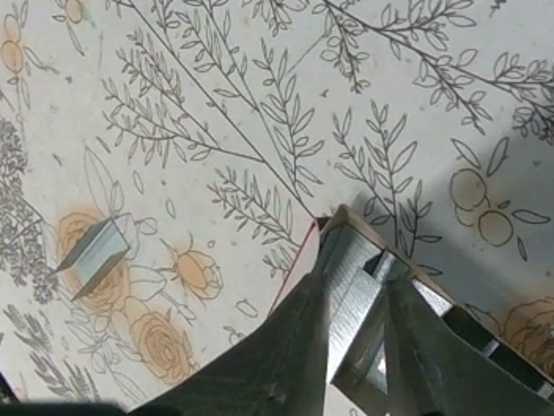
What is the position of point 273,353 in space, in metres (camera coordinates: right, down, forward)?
(0.000, 0.021, 0.097)

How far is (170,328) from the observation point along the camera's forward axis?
9.20 inches

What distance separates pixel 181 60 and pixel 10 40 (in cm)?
8.5

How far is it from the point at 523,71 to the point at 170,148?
0.11 metres

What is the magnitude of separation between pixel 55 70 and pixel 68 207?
0.159 feet

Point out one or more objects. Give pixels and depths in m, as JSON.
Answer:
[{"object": "stapler", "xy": [365, 333], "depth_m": 0.168}]

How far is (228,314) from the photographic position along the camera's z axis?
0.698 feet

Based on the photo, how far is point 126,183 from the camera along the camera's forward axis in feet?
0.75

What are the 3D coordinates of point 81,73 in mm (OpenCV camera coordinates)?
(-62, -43, 227)

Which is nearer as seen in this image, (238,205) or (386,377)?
(386,377)

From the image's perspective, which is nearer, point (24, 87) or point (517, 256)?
point (517, 256)

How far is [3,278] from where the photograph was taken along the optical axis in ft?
0.98

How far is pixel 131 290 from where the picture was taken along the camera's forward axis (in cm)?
24.2

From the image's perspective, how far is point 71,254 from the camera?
253mm

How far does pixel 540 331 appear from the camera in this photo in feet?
0.48

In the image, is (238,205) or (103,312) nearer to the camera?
(238,205)

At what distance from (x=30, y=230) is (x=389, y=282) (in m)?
0.17

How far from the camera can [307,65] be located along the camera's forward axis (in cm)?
16.8
